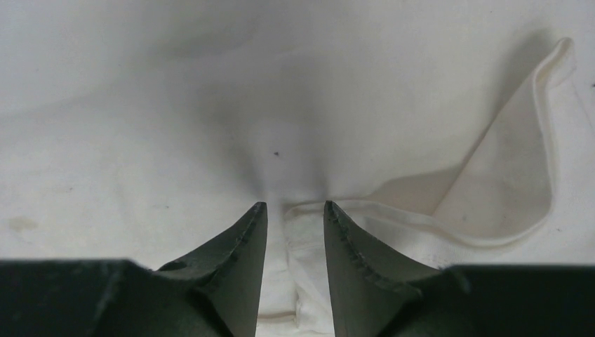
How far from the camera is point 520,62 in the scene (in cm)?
11.8

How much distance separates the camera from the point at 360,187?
150 mm

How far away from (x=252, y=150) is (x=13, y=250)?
6.84 inches

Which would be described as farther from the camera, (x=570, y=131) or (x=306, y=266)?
(x=306, y=266)

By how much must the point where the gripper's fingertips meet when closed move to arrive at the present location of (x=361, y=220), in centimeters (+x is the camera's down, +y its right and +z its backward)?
(1.1, 3.6, -1.1)

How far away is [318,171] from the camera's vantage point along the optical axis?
14.7 centimetres

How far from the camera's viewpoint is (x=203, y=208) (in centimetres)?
16.3

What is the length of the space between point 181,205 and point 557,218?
0.647 ft

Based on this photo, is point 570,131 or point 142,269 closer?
point 142,269

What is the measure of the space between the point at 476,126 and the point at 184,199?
0.475ft

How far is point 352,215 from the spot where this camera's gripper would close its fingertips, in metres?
0.033

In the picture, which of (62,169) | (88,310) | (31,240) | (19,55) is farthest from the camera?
(31,240)

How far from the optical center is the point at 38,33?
12.3cm

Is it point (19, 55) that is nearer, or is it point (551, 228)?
point (19, 55)

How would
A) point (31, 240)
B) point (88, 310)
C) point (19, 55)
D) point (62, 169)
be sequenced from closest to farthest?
point (88, 310) < point (19, 55) < point (62, 169) < point (31, 240)

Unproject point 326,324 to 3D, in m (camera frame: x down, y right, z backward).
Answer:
(0.107, 0.021, -0.204)

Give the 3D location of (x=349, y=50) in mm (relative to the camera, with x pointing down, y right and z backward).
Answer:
(-45, 21, -119)

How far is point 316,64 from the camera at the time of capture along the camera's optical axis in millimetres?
122

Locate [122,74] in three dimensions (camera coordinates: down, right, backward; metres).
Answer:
(-0.039, -0.074, -0.129)

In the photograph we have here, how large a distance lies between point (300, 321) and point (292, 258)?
0.060 m

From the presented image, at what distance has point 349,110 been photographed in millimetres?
131

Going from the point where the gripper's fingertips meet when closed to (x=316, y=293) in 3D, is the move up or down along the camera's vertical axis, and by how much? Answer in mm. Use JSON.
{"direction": "down", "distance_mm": 63}

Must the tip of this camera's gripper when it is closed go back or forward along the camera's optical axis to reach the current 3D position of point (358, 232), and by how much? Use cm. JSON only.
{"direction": "back", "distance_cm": 4.9}

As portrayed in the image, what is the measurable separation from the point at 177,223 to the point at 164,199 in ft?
0.056

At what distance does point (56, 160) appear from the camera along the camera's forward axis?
0.153 meters

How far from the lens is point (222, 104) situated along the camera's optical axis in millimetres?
133

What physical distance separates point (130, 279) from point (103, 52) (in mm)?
126
